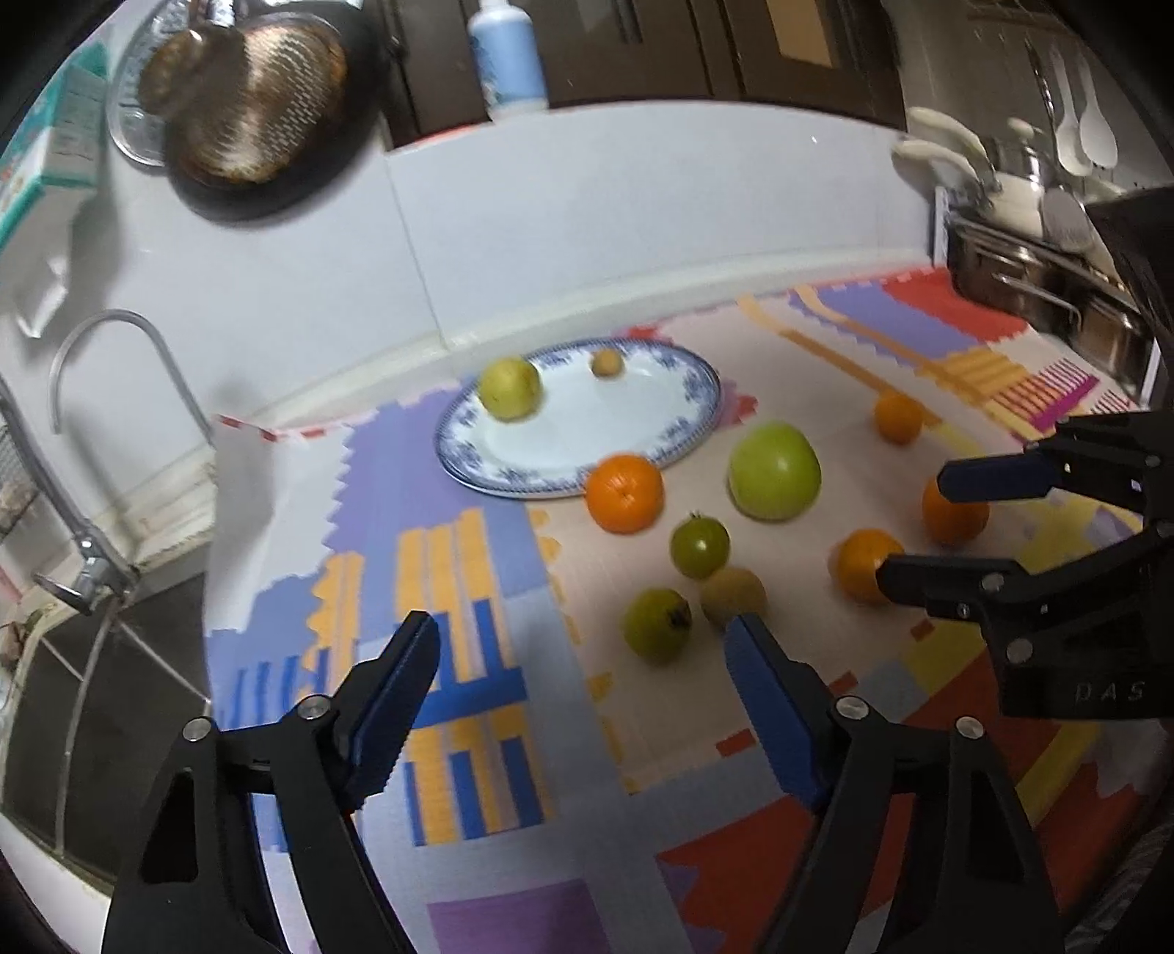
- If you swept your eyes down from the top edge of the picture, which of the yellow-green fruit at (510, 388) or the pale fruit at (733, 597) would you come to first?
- the yellow-green fruit
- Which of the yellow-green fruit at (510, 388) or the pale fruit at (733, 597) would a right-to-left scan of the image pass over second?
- the yellow-green fruit
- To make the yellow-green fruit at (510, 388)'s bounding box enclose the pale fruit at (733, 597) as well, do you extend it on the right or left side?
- right
